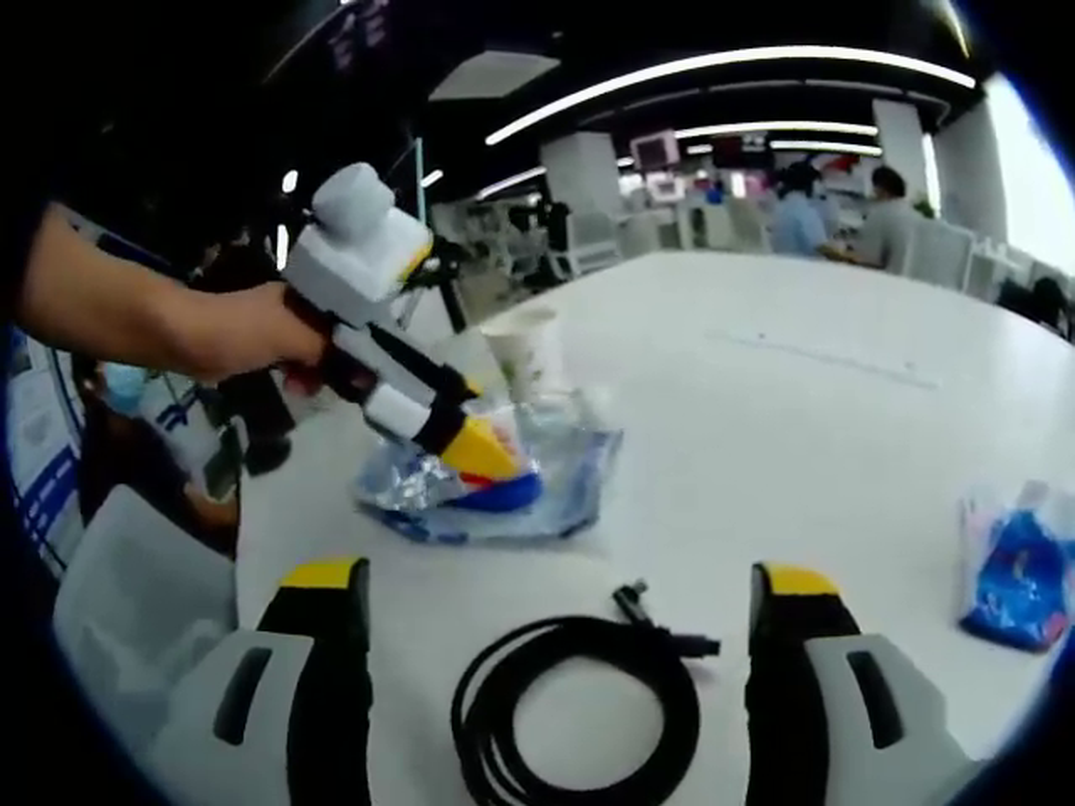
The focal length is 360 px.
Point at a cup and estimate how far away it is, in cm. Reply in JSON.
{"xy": [524, 336], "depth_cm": 30.3}
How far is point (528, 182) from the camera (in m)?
5.002
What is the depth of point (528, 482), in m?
0.230
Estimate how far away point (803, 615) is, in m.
0.062
